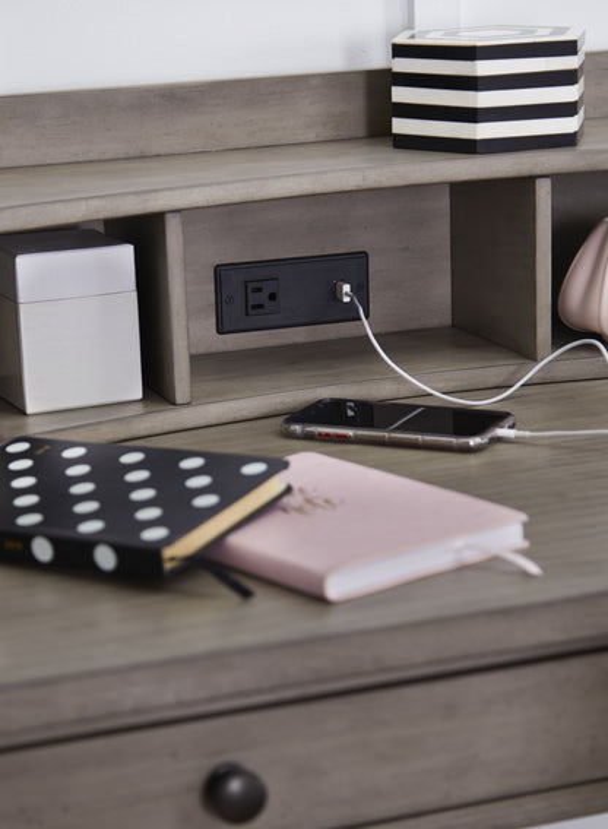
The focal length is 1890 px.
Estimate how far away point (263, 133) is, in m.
1.441
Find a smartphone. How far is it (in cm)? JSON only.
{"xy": [398, 424], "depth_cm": 126.7}
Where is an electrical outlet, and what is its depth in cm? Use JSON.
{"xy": [288, 291], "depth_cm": 144.3}
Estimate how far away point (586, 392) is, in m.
1.347
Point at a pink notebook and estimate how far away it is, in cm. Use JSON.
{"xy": [366, 531], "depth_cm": 107.8}
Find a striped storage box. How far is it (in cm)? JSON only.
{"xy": [487, 88], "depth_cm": 134.3}
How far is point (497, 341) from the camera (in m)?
1.430
